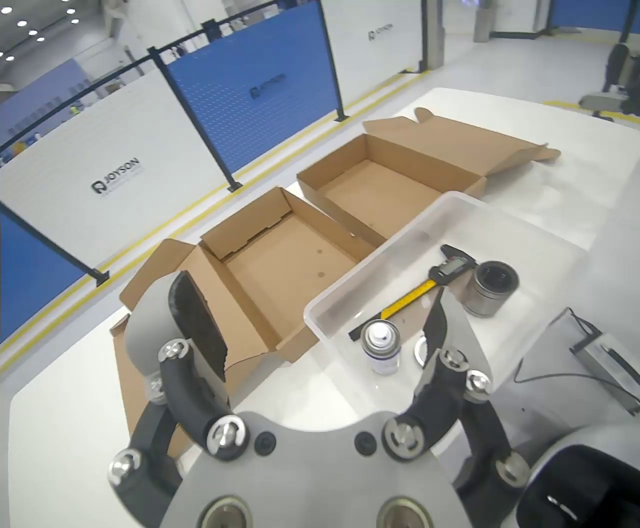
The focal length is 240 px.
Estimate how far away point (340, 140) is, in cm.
229.6
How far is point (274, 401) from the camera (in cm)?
34.1
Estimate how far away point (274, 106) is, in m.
2.216
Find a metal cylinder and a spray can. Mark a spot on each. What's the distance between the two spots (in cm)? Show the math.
Metal cylinder: pixel (494, 281), depth ≈ 29.1 cm
Spray can: pixel (381, 336), depth ≈ 25.2 cm
Offset across the image ≈ 16.3 cm
Depth offset = 29.1 − 25.2 = 3.9 cm
Total distance = √(offset across the image² + depth offset²) = √(16.3² + 3.9²) = 16.8 cm
